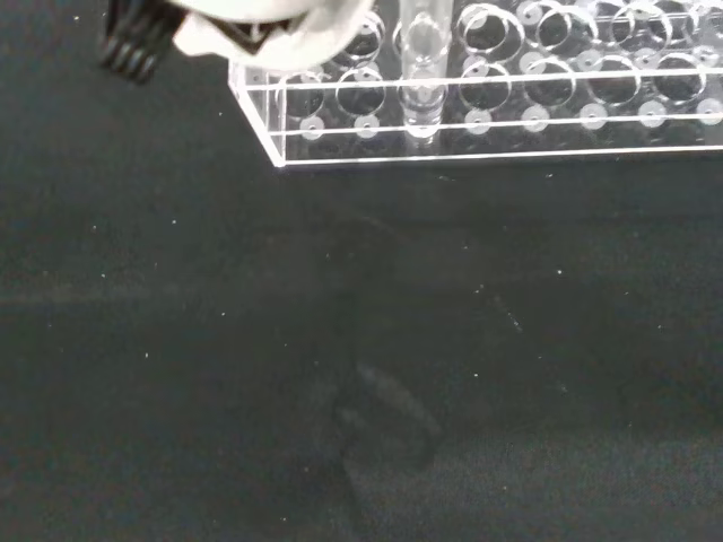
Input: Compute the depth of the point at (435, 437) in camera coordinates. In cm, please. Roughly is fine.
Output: 27 cm.
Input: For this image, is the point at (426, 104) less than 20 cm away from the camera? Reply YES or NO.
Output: NO.
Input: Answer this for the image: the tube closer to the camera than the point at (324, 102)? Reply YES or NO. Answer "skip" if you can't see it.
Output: YES.
